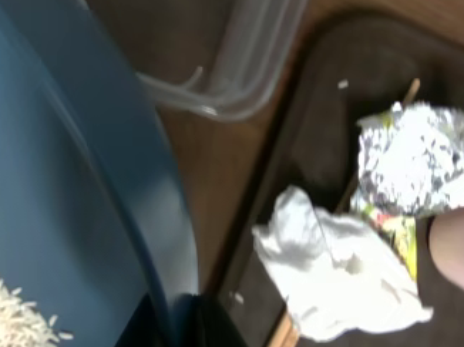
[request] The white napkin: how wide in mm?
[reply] around 65 millimetres
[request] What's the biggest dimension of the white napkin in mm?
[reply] around 95 millimetres
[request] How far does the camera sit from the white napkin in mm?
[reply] around 254 millimetres
